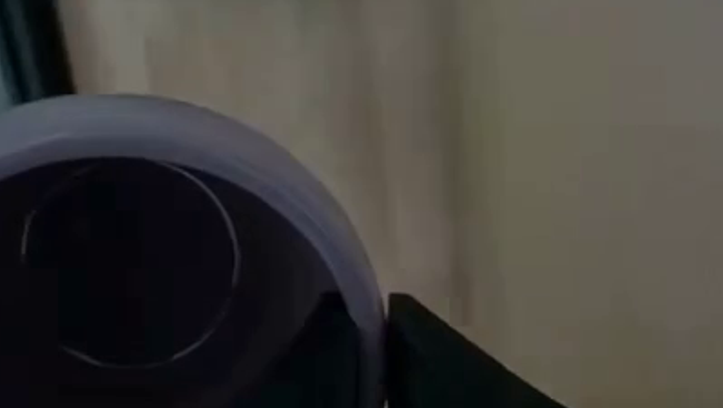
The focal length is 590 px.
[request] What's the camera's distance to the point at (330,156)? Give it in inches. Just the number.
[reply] 8.4
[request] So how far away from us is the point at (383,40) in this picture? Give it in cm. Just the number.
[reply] 19.6
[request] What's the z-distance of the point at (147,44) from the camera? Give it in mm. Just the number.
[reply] 227
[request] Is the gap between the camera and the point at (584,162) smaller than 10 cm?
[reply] no
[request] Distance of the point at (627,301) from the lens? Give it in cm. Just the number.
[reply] 17.2
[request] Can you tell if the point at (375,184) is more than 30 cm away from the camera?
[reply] no
